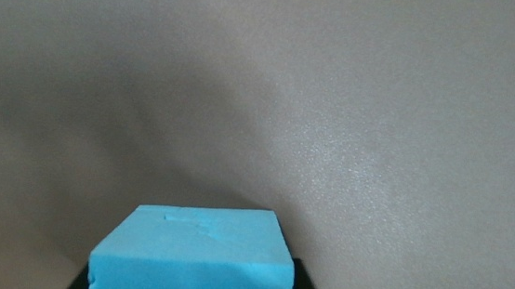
Prompt: How far from the tips of my gripper is the light blue block? Round it. Don't use digits.
Response: Six centimetres.

